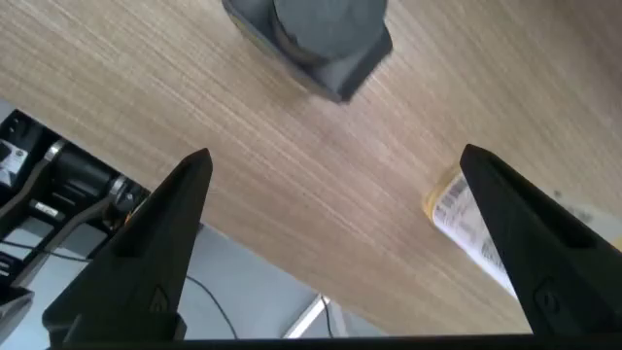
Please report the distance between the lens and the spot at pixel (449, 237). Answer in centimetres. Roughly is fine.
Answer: 26 cm
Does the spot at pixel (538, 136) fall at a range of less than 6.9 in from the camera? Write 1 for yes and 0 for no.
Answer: 0
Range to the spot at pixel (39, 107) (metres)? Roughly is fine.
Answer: 0.20 m
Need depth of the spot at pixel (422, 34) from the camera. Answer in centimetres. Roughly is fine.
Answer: 22 cm
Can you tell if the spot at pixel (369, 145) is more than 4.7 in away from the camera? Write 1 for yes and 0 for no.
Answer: 1
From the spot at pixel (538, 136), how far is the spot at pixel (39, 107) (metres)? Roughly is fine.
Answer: 0.35 m
